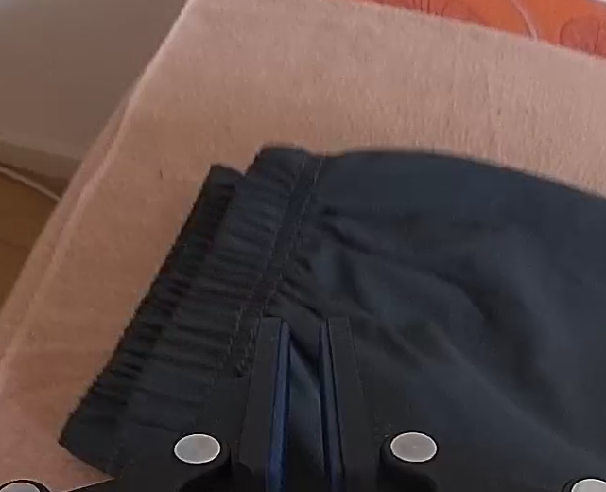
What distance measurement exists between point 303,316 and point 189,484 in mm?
91

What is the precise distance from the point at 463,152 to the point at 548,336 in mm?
98

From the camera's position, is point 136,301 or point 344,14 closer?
point 136,301

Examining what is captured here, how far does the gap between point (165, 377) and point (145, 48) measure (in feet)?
1.24

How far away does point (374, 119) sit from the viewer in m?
0.24

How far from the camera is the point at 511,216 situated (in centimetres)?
17.9

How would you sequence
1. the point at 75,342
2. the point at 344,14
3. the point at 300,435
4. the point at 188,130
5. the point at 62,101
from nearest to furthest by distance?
the point at 300,435 < the point at 75,342 < the point at 188,130 < the point at 344,14 < the point at 62,101

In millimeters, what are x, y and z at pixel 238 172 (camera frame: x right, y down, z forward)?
(-22, -25, 194)

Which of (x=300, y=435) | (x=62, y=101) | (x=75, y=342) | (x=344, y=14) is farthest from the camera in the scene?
(x=62, y=101)

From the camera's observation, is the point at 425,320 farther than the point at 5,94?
No

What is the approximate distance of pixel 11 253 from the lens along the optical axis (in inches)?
22.20

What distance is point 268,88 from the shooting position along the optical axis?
24.4 cm

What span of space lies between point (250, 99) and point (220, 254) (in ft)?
0.32

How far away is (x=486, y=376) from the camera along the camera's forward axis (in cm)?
15.2

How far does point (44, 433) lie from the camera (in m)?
0.15

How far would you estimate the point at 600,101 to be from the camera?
0.856 ft

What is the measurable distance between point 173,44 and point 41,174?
0.44 meters

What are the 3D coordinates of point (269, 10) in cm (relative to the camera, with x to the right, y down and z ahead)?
(-1.7, -11.9, 27.8)

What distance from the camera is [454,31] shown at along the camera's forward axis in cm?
28.1

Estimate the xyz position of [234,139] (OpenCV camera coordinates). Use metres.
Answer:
(-0.027, -0.042, 0.224)

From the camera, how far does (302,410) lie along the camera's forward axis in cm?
14.3

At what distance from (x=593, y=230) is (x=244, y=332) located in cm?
11.9
